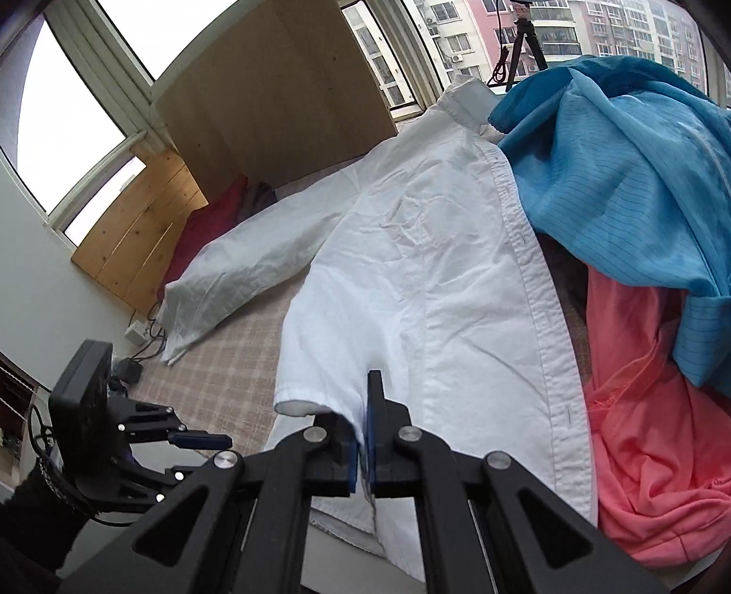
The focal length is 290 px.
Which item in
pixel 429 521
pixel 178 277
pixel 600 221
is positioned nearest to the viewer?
pixel 429 521

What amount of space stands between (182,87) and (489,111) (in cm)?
65.5

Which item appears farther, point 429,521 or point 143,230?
point 143,230

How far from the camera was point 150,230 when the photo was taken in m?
0.558

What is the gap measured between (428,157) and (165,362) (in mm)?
508

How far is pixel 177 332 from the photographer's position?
15.75 inches

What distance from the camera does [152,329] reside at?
1.594 feet

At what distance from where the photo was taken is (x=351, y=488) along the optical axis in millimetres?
69

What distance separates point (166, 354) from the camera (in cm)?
39.1

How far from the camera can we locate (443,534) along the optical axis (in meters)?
0.042

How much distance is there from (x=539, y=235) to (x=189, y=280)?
0.438 meters

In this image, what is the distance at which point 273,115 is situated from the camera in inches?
18.69

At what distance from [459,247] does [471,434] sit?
0.151m

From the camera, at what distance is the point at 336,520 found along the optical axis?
15.6 cm

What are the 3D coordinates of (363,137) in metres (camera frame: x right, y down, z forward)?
(-0.003, -0.296, 0.479)

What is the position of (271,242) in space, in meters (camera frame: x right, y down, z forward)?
(-0.122, -0.071, 0.358)

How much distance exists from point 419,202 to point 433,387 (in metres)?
0.191

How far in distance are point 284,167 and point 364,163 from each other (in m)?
0.226

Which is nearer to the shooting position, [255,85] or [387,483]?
[387,483]

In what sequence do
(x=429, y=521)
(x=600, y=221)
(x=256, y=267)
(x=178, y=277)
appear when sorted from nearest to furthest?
(x=429, y=521) < (x=600, y=221) < (x=256, y=267) < (x=178, y=277)

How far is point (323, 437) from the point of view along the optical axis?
7.7cm

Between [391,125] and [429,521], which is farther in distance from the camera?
[391,125]

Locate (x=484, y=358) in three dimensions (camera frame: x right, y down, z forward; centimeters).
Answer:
(8.3, 4.2, 18.6)
